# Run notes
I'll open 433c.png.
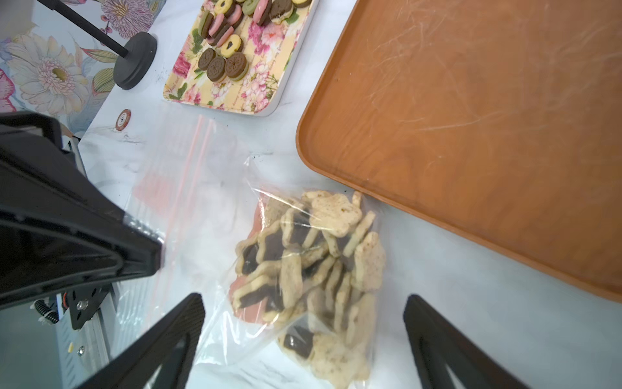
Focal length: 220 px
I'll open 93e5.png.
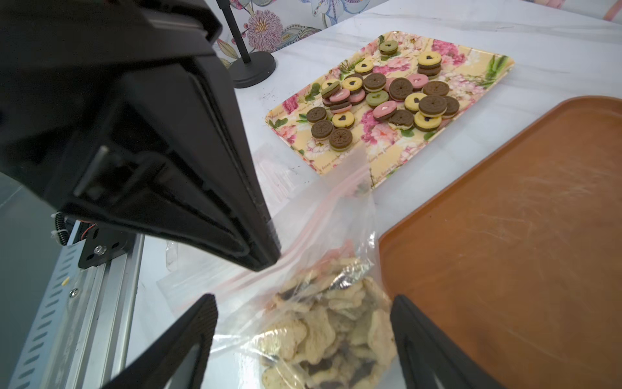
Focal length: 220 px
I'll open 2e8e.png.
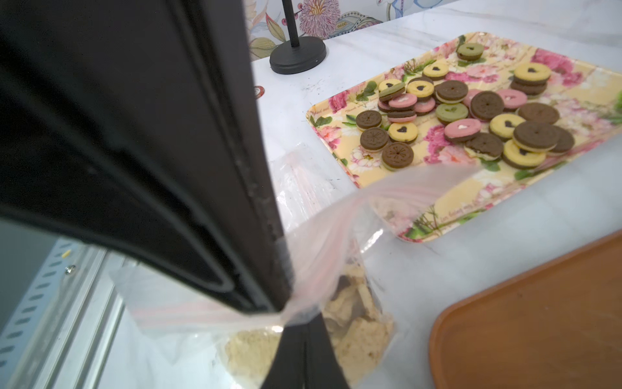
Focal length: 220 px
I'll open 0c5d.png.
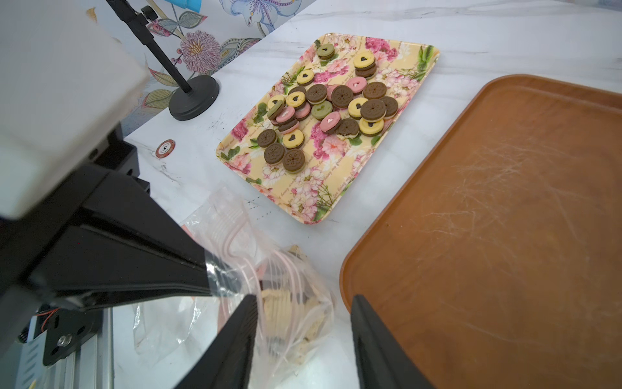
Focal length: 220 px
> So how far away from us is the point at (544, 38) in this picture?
272 mm or so.
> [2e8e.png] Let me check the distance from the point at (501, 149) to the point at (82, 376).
My estimate is 404 mm.
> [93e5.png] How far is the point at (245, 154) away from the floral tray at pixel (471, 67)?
I'd say 381 mm.
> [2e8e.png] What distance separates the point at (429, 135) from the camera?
The depth is 244 mm.
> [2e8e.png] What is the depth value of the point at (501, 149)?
Roughly 204 mm.
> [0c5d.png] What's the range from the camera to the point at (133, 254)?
89 mm, roughly.
